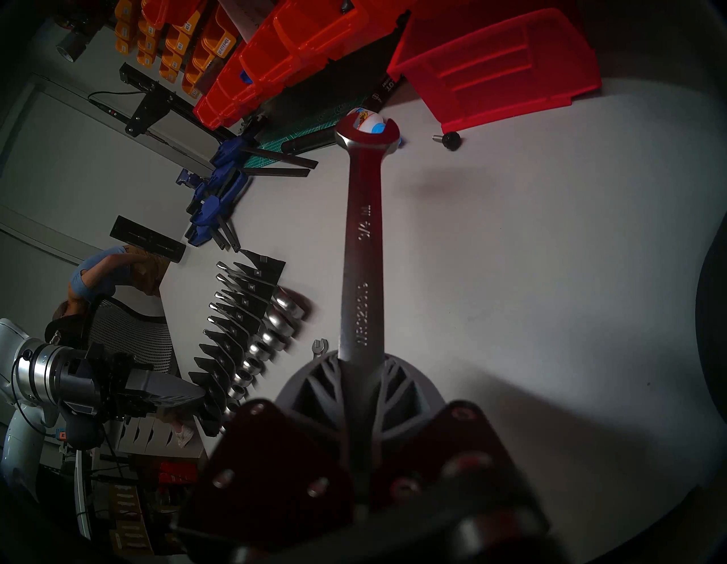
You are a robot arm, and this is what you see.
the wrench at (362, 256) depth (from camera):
4.7 in.
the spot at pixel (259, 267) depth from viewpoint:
13.1 in.
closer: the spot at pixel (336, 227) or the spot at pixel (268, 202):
The spot at pixel (336, 227).
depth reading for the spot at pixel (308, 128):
17.7 in.
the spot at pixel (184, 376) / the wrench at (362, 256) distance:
18.7 in.
